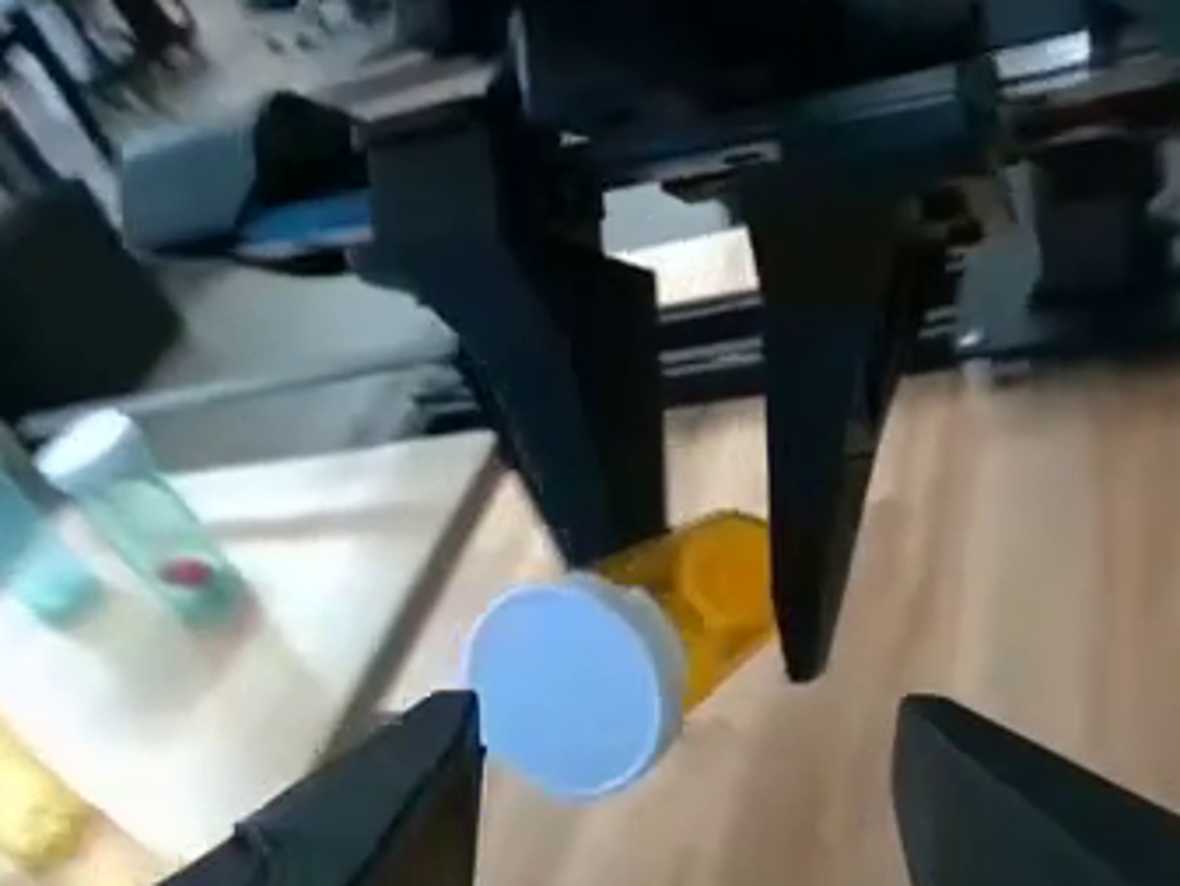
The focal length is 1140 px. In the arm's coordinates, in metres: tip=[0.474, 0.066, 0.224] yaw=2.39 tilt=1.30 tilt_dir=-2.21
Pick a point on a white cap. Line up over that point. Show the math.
White cap: pixel (579, 667)
Spot straight below the gripper: below the picture
Gap right in the picture ≈ -0.016 m
Gap up in the picture ≈ 0.023 m
Picture right, in the arm's axes = (cos(yaw), sin(yaw)) = (cos(2.39), sin(2.39)) = (-0.731, 0.683)
Picture up, in the arm's axes = (-sin(yaw), cos(yaw)) = (-0.683, -0.731)
Move = gap right × picture right + gap up × picture up = -0.016 × (-0.731, 0.683) + 0.023 × (-0.683, -0.731) = (-0.004, -0.028) m
New position = tip + move = (0.474, 0.066) + (-0.004, -0.028) = (0.470, 0.038) m
Distance to move = √((-0.004)² + (-0.028)²) = 0.028 m
Lined up already (within 0.02 m)? 0.028 ≥ 0.02, so no
